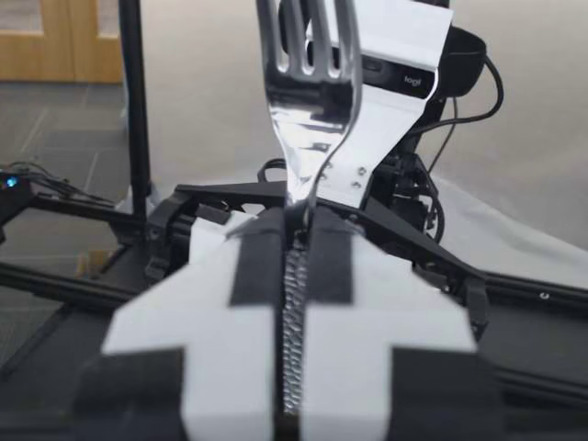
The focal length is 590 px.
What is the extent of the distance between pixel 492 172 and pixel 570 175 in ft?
0.348

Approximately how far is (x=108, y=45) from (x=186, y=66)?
3049 mm

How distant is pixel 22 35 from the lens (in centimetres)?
341.2

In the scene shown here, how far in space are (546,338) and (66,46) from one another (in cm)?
346.5

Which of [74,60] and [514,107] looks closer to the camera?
[514,107]

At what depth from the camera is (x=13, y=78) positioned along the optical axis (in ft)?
11.592

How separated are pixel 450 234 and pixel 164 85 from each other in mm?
453

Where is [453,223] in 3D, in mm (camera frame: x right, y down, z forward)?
(244, -7, 882)

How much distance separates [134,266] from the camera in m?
0.714

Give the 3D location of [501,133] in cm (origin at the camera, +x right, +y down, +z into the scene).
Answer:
(29.9, -13.5, 83.3)

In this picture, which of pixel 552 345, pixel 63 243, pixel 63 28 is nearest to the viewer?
pixel 552 345

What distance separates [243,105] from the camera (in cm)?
77.2

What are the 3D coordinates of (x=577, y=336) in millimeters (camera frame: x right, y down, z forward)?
(321, 121, 656)

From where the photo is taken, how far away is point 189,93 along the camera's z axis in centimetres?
74.8

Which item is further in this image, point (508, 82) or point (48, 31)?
point (48, 31)

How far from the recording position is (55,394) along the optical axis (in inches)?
20.68

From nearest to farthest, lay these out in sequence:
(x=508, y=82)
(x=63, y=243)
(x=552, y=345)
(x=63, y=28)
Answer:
(x=552, y=345)
(x=508, y=82)
(x=63, y=243)
(x=63, y=28)

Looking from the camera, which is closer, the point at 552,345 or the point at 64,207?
the point at 552,345

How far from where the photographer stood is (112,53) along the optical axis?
3.509 meters

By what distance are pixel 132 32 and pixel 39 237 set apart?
1.555 m

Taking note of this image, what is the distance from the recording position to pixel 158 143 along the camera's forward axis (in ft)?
2.530

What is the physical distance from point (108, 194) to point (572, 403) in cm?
213.2

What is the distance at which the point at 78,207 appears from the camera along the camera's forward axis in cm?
80.4
